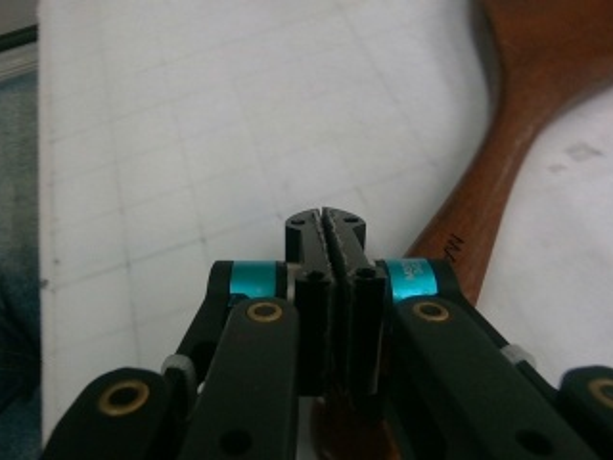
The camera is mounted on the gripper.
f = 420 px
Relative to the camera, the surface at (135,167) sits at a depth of 5.4 inches.
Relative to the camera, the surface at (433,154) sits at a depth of 5.0 inches.
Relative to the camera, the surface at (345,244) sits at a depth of 3.3 inches.
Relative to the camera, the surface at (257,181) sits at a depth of 5.1 inches.
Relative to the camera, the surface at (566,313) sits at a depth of 4.1 inches.
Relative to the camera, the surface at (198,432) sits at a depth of 1.8 inches.
